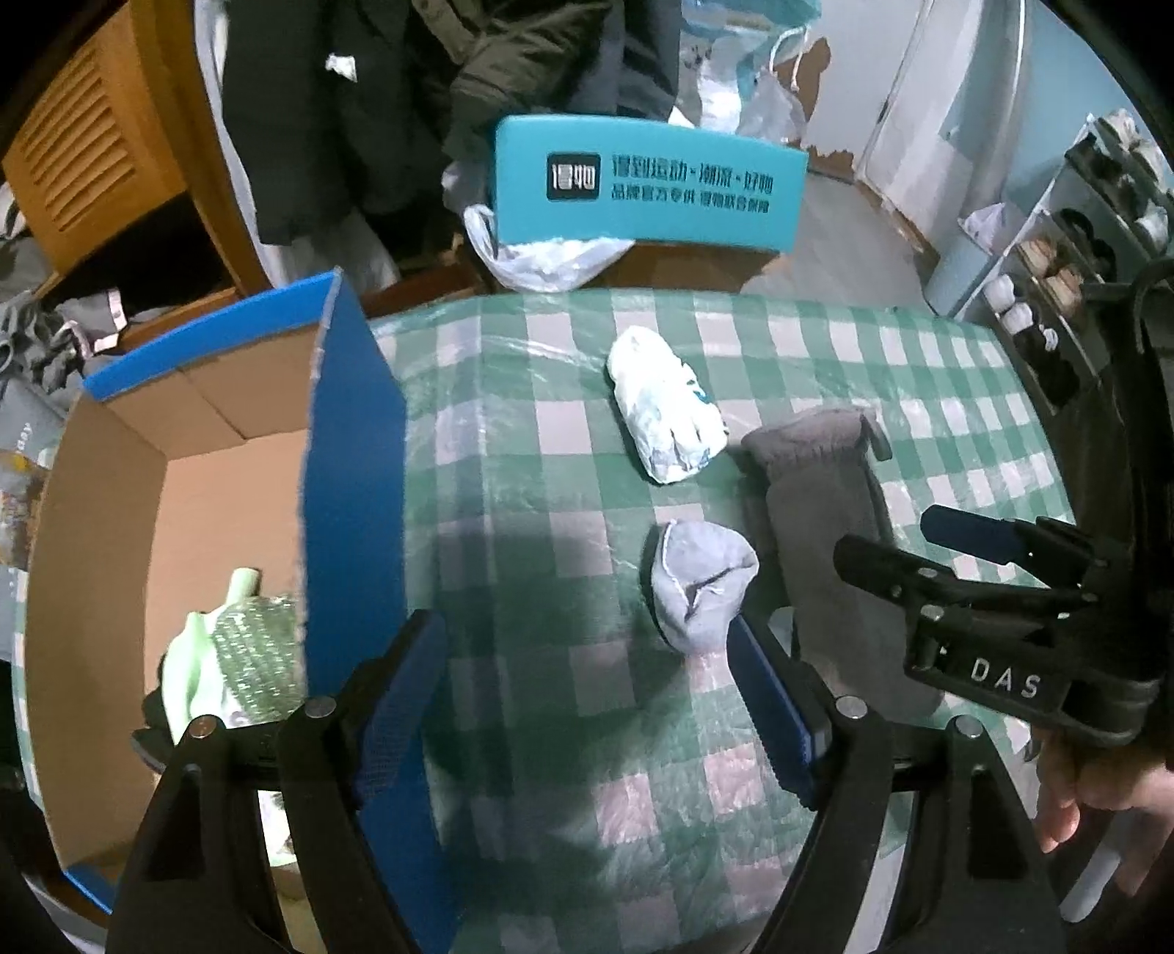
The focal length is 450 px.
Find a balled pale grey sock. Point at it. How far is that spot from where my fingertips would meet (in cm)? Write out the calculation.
Where the fingertips would meet: at (583, 611), depth ≈ 13.1 cm
Balled pale grey sock: at (701, 584), depth ≈ 19.7 cm
Forward = object depth − fingertip depth = 19.7 − 13.1 = 6.6 cm
Right of the fingertips ≈ 5.4 cm
Down from the fingertips ≈ 0.6 cm
Distance = √(forward² + right² + down²) = √(6.6² + 5.4² + 0.6²) = 8.5 cm
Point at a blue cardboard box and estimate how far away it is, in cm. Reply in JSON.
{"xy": [353, 470], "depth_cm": 16.1}
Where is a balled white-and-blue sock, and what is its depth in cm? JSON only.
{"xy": [665, 408], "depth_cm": 22.4}
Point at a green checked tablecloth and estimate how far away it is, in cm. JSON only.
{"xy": [844, 353], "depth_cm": 30.7}
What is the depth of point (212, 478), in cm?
23.4
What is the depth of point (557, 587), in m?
0.218
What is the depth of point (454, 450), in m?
0.239
